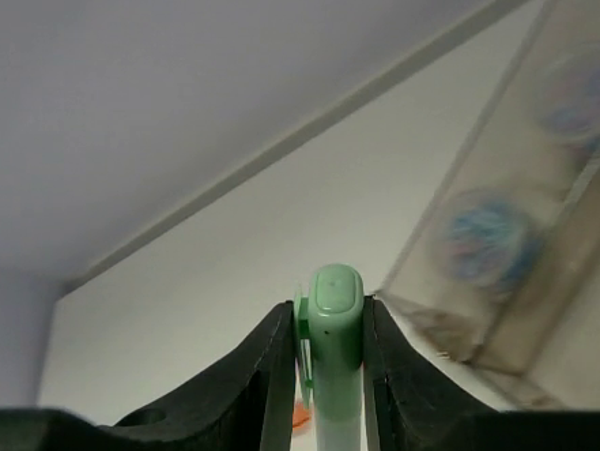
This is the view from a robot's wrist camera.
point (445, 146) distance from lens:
16.2 inches
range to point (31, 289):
35.9 inches
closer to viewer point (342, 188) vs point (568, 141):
Point (568, 141)
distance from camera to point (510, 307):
10.6 inches
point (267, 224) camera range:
21.8 inches
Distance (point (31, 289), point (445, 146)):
30.0 inches
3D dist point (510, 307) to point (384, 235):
6.5 inches
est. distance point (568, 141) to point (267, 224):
12.9 inches
